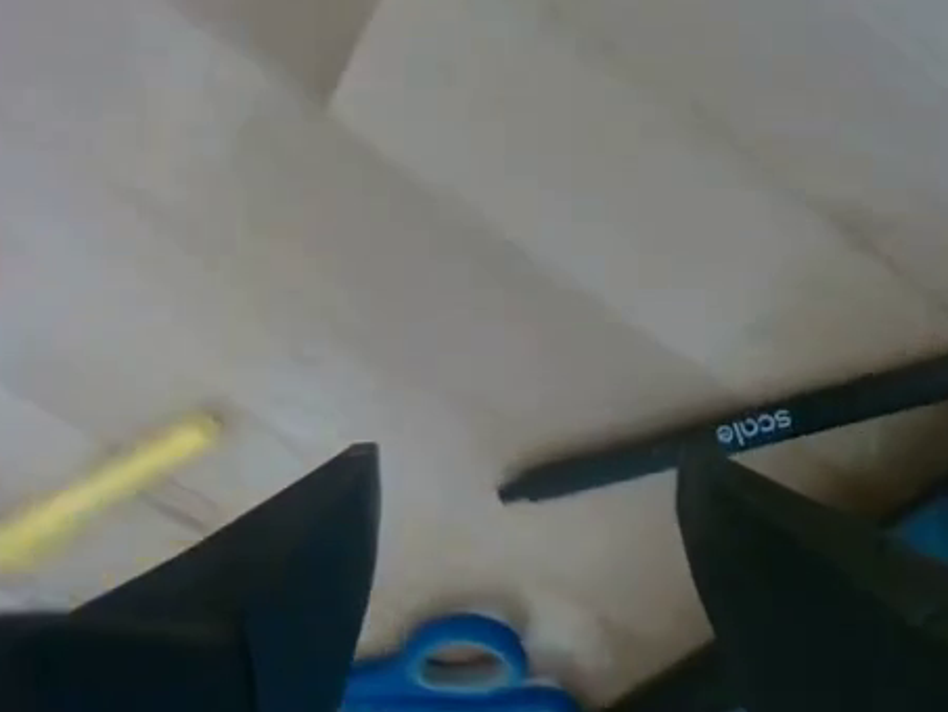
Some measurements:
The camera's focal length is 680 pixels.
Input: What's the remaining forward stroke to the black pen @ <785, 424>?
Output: roughly 5.5 centimetres
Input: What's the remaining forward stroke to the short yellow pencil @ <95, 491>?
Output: roughly 9.2 centimetres
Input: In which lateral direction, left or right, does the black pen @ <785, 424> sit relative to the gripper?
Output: right
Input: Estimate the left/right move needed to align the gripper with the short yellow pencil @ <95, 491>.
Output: left: 13.0 centimetres
